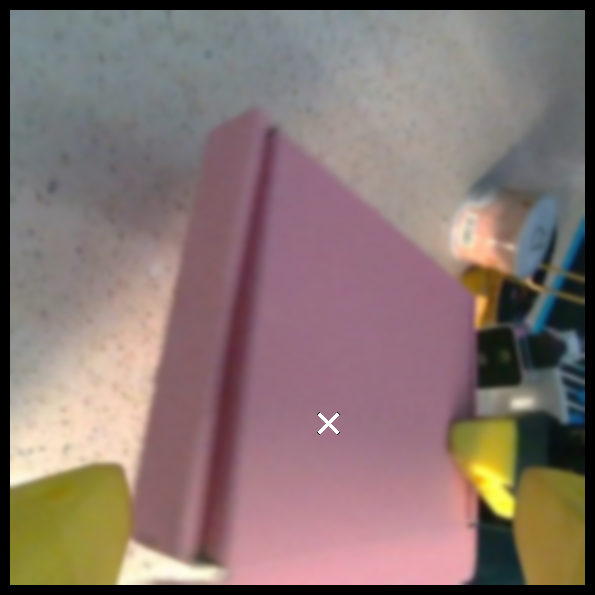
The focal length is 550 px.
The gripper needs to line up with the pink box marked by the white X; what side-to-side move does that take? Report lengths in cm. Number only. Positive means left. -0.2
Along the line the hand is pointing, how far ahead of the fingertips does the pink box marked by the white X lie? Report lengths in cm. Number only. 8.0
